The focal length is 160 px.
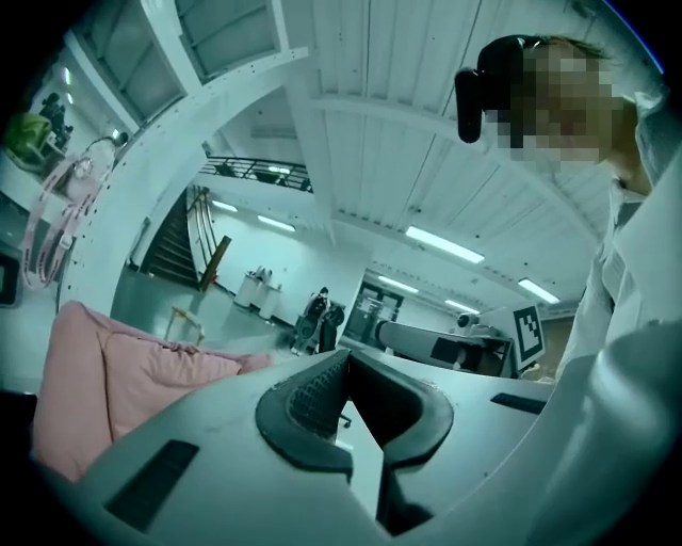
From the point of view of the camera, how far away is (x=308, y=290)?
3665 mm

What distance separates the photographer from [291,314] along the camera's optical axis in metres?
3.504

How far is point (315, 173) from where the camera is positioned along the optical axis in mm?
1968

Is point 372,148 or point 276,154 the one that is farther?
point 276,154

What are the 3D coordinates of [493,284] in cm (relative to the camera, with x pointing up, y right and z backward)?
(-26.3, 334.4, -286.2)

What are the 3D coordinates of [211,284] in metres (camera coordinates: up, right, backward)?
(-0.296, -3.346, -3.403)

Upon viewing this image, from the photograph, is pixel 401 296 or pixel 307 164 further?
pixel 401 296

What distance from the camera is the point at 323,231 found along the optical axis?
13.079 feet

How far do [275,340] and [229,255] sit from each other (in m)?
2.645

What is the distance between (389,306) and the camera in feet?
18.197

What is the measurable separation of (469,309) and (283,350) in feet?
16.321

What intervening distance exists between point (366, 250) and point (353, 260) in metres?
0.431

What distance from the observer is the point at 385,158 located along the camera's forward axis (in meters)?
1.608

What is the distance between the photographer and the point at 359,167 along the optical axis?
187.4 centimetres

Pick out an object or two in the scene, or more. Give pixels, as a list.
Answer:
- armchair (128, 384)

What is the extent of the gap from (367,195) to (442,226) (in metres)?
1.260

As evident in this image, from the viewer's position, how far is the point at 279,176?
11.527 feet

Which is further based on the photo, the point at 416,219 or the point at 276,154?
the point at 276,154
